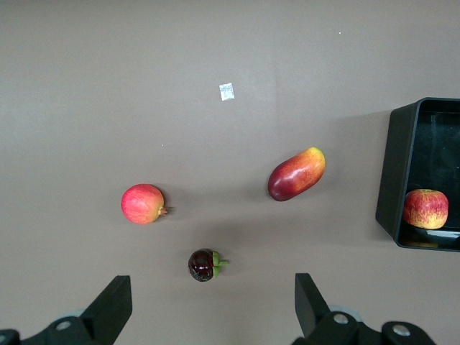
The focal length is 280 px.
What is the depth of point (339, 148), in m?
0.532
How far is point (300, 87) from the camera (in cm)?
51.8
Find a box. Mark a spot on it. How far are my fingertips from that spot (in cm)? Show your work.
Where the fingertips would meet: at (214, 280), depth ≈ 16.4 cm
Box: at (391, 173), depth ≈ 49.1 cm
Forward = object depth − fingertip depth = 49.1 − 16.4 = 32.7 cm
Right of the fingertips ≈ 29.3 cm
Down from the fingertips ≈ -6.6 cm
Distance = √(forward² + right² + down²) = √(32.7² + 29.3² + (-6.6)²) = 44.4 cm
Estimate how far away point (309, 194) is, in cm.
55.0
